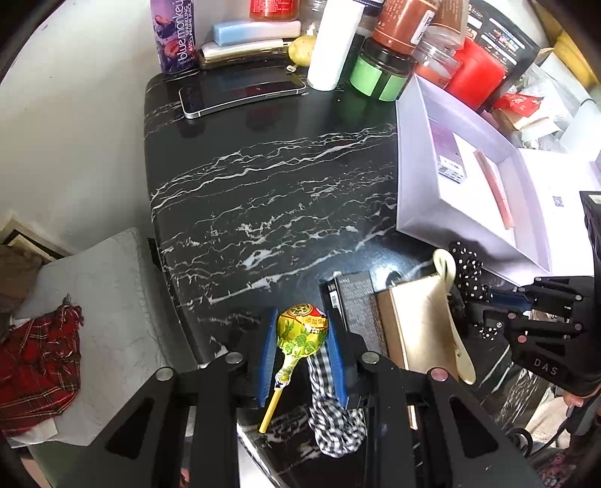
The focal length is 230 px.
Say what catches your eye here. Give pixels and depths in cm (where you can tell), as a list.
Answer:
- red plaid cloth [38,360]
- black marble table [262,180]: 17.9 cm
- black box [351,304]: 14.1 cm
- checked scrunchie [331,417]: 10.8 cm
- yellow-green wrapped lollipop [300,333]: 10.3 cm
- green-labelled jar [379,73]: 20.3 cm

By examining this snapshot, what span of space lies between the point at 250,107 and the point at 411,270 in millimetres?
226

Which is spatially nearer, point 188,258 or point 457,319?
point 188,258

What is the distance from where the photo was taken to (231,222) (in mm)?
164

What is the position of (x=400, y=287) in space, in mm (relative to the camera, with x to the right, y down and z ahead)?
(61, 20, 130)

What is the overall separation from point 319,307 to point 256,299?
4.3 cm

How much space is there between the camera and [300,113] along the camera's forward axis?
0.698ft

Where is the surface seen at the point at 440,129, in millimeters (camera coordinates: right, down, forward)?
(182, -162, 226)

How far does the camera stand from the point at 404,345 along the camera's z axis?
0.120 metres

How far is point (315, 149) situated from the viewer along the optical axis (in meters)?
0.199

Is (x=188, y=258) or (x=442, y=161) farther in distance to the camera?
(x=442, y=161)

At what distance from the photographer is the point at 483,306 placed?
0.441 ft

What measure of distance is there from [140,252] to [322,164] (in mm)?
443

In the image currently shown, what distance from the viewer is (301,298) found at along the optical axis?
0.156 metres

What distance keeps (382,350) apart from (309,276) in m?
0.072

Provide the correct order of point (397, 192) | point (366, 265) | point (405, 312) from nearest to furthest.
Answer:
point (405, 312)
point (366, 265)
point (397, 192)

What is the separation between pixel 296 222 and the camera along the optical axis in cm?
17.3

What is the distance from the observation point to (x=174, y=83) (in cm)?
20.8
